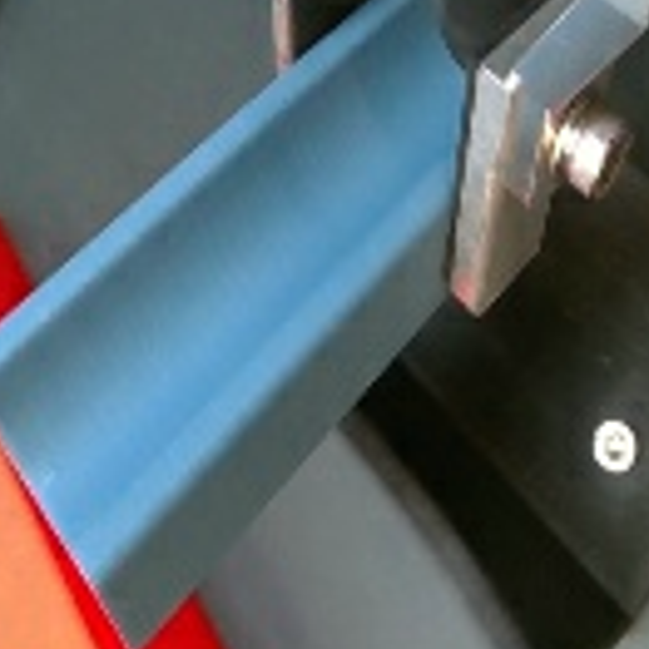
Prompt: How far is the surface at (180, 136) from me, looking through this camera?
a) 191 millimeters
b) 456 millimeters
c) 295 millimeters
d) 704 millimeters
Response: c) 295 millimeters

Prompt: How far are the surface at (354, 497) and the surface at (393, 170) from each other?
a) 40 millimeters
b) 68 millimeters
c) 116 millimeters
d) 23 millimeters
Response: c) 116 millimeters

Prompt: what depth is the surface at (393, 170) at
a) 149 millimeters
b) 266 millimeters
Response: a) 149 millimeters

Prompt: For this image, is the camera closer to the surface at (66, 185) or not, when compared with the surface at (532, 86)?
a) No
b) Yes
Response: a) No

Prompt: What is the depth value of the surface at (631, 349)?
a) 120 millimeters
b) 516 millimeters
c) 195 millimeters
d) 318 millimeters
Response: c) 195 millimeters

Prompt: 140 millimeters — is the surface at (354, 497) closer than that to the camera?
a) No
b) Yes
Response: a) No

Prompt: What distance separates the surface at (587, 270) from the camera?
a) 302 millimeters
b) 669 millimeters
c) 203 millimeters
d) 449 millimeters
Response: c) 203 millimeters

